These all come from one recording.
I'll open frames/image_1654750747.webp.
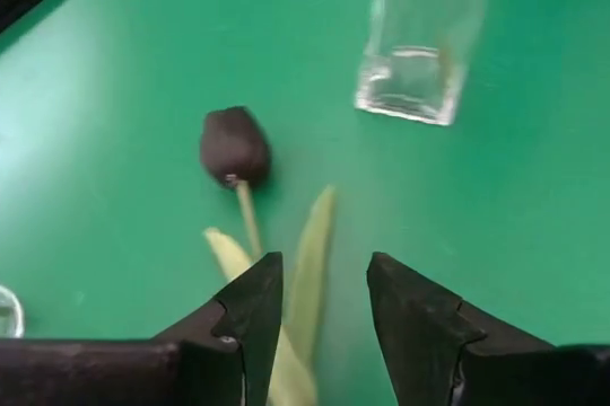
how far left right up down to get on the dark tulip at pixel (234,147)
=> 1.5 inches to the left, 0.9 inches up
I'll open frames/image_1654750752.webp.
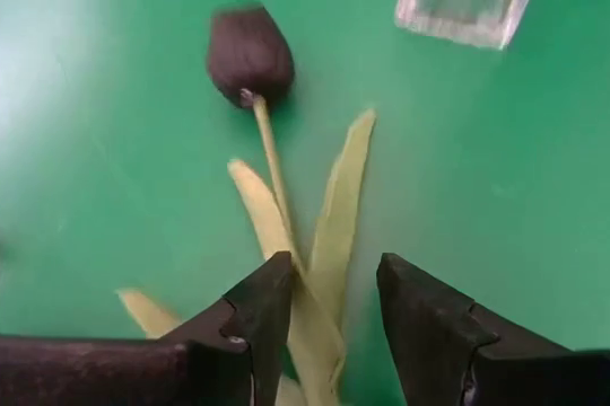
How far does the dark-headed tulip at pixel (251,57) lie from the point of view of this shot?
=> 5.4 inches
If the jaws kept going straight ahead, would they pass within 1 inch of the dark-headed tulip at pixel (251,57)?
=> no
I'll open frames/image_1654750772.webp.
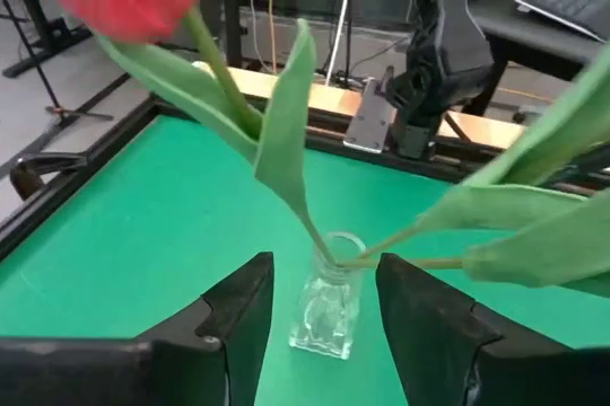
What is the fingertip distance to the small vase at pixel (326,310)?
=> 7.0 inches
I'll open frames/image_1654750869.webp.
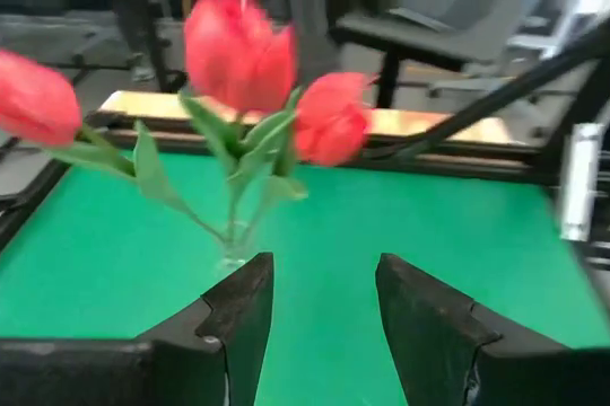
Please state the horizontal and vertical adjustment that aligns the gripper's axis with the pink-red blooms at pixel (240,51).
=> 1.2 inches to the left, 2.5 inches up
